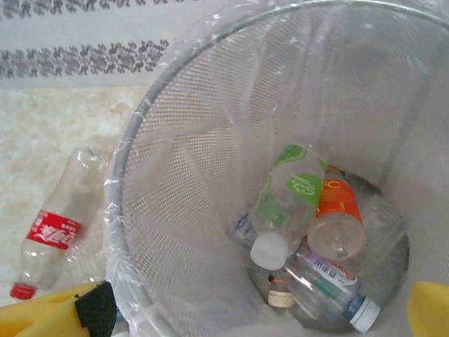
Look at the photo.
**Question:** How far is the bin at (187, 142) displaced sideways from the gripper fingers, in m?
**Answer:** left by 0.060 m

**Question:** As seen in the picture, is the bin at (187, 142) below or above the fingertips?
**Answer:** above

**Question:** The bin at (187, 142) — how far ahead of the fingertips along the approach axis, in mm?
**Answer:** 186 mm

